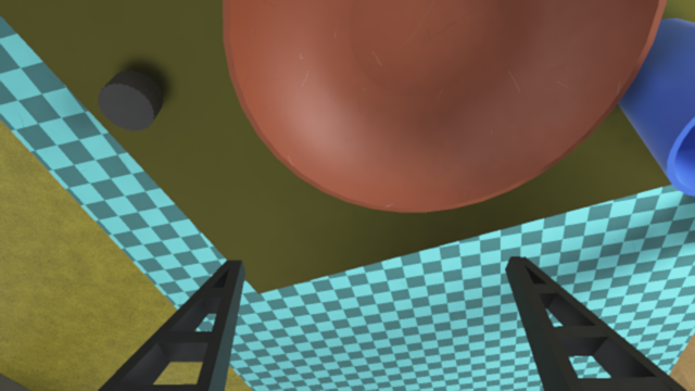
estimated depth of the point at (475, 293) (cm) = 38.0
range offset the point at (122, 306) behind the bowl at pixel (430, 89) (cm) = 150.5
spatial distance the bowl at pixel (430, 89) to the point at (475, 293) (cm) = 22.1
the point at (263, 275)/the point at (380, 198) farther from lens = point at (263, 275)
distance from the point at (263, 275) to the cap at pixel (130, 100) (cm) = 18.5
